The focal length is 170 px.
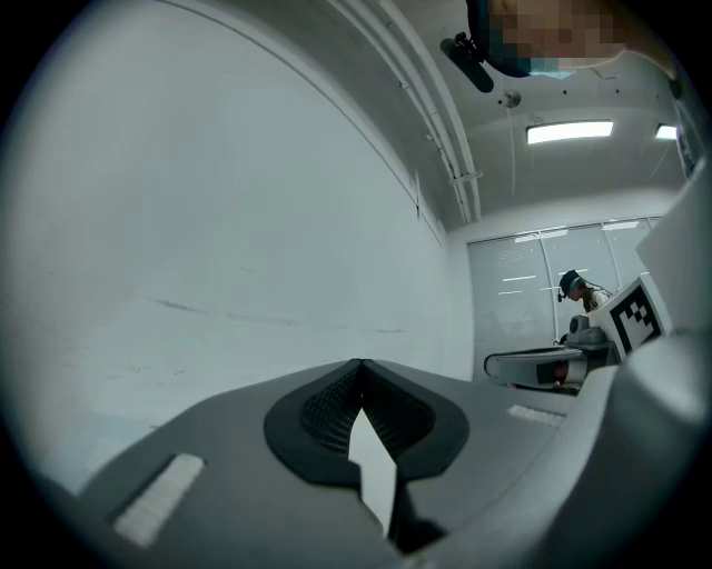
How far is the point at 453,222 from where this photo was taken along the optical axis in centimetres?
234.1

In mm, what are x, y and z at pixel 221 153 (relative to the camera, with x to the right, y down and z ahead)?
(-341, -323, 289)

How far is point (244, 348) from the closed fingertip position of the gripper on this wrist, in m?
0.35

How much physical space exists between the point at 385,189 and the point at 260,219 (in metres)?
0.80

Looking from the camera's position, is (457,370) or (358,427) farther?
(457,370)

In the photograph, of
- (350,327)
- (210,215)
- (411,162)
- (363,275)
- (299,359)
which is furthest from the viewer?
(411,162)

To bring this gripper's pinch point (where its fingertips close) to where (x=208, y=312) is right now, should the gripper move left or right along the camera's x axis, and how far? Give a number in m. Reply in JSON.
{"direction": "left", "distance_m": 0.313}

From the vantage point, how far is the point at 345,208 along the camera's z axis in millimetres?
636

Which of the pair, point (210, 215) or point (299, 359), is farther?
point (299, 359)

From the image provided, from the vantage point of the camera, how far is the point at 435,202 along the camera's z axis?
6.907 ft

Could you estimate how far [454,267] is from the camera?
7.283ft

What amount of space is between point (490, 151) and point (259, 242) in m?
3.16

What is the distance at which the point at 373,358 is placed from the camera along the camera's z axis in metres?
0.67

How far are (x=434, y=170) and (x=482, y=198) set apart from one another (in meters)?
0.86

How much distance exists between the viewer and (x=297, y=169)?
18.52 inches

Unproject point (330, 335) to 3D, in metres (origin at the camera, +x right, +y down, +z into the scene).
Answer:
(-0.086, 0.168, 0.517)

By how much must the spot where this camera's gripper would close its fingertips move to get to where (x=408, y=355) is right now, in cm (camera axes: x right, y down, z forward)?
(29.5, 38.3, 82.7)

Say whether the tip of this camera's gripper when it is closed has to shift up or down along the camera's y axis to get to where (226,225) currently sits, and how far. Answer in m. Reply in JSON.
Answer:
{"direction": "up", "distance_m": 0.183}

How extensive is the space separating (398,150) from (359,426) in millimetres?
1986

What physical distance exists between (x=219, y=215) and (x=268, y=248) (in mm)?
141

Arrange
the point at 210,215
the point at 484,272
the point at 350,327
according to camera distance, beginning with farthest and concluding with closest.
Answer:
the point at 484,272 → the point at 350,327 → the point at 210,215

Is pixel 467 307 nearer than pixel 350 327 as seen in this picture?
No

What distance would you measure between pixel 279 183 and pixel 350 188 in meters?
0.35

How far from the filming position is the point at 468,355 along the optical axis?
1864mm

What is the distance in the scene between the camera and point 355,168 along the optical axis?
71.8 centimetres

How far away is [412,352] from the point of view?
0.98 m

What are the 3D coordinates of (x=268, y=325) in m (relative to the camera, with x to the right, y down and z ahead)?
(-0.217, 0.104, 0.373)
